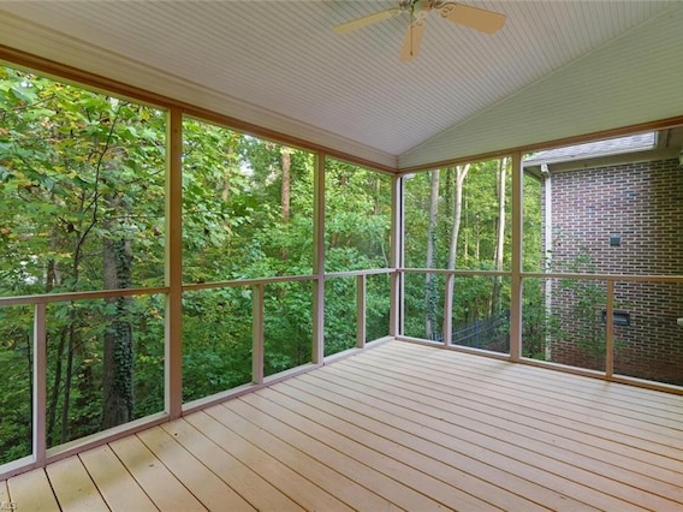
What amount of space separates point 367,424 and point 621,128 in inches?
142

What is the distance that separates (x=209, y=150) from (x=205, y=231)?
101 cm

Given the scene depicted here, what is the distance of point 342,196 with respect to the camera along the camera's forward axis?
667cm

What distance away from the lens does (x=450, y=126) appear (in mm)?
4349

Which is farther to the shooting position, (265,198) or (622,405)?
(265,198)

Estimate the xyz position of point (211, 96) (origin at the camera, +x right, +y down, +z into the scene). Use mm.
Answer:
(-1074, -1314, 2854)

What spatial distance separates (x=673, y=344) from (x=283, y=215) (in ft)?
21.5

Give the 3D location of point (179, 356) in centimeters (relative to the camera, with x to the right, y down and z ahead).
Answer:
(-128, 80, 275)

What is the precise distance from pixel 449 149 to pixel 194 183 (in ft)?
10.3

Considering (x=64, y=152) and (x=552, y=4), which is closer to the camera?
(x=552, y=4)

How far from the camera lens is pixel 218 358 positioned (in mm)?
4704

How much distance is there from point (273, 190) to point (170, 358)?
4.26 meters

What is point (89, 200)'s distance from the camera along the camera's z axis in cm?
355

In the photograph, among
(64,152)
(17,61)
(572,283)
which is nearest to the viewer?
(17,61)

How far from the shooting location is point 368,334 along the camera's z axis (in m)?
7.10

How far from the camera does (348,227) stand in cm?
649

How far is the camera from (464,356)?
4.20 metres

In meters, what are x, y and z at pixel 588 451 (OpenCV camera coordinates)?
(1.57, 1.24, 2.14)

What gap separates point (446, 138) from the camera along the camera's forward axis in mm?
4432

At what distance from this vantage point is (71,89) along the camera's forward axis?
123 inches

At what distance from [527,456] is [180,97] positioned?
138 inches

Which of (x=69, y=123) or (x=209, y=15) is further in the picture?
(x=69, y=123)

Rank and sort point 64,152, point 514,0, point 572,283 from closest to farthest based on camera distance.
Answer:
1. point 514,0
2. point 64,152
3. point 572,283
